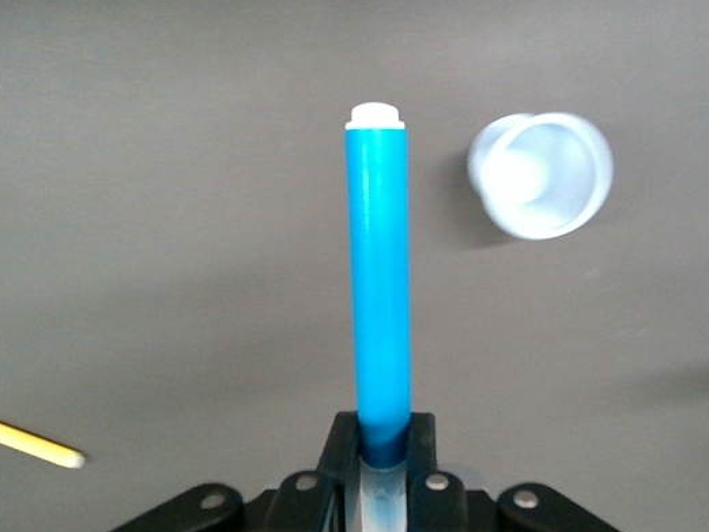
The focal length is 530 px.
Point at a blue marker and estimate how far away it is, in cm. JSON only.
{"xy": [374, 131], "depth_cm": 12.9}
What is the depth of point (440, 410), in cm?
54.5
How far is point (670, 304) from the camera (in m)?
0.527
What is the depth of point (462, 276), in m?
0.505
